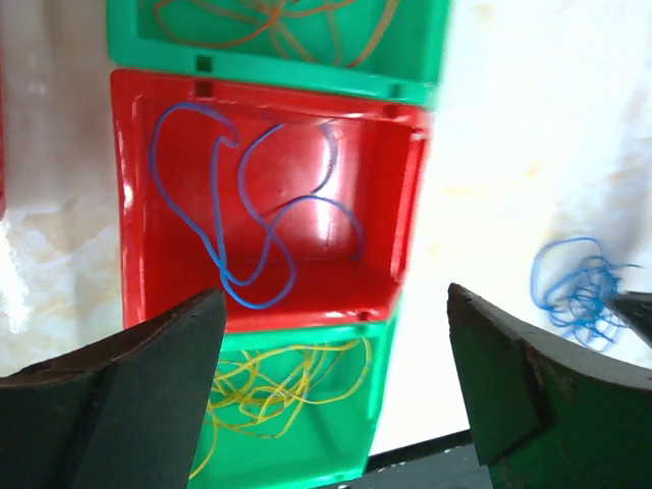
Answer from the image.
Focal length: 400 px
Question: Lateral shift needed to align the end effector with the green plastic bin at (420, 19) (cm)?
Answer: 4.9 cm right

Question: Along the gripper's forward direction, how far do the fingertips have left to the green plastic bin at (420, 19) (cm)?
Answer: 16.4 cm

